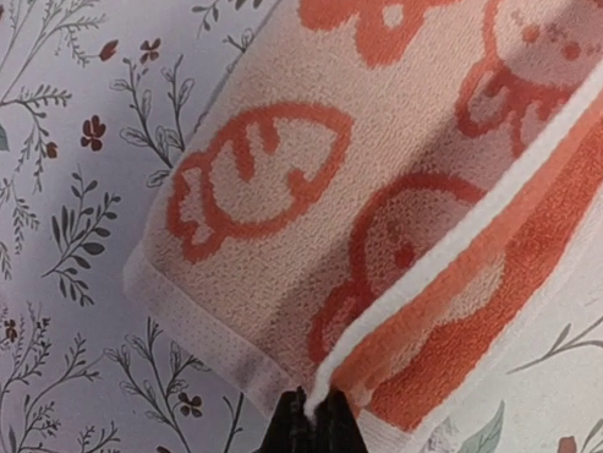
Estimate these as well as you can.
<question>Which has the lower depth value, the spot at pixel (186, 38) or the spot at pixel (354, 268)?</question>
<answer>I'd say the spot at pixel (354, 268).</answer>
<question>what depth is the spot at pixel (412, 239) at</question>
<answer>That's 4.9 inches.</answer>
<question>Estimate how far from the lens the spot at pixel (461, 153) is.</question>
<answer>The depth is 4.7 inches.</answer>
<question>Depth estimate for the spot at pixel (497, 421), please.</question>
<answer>I'd say 4.7 inches.</answer>
